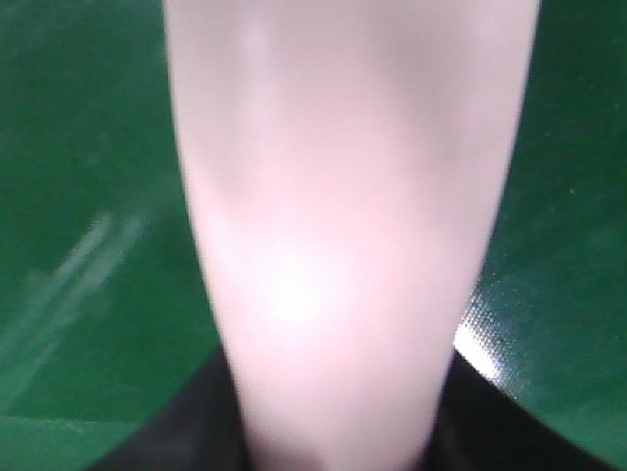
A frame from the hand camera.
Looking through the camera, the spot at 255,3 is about 6.5 centimeters away.
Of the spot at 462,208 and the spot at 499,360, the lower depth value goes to the spot at 462,208.
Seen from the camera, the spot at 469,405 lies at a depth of 8.3 centimeters.
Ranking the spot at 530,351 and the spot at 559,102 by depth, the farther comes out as the spot at 530,351.
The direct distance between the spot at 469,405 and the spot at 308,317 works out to 2.5 centimeters.
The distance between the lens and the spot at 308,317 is 7.7 centimeters.
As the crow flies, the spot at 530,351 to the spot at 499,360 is 0.9 centimeters.
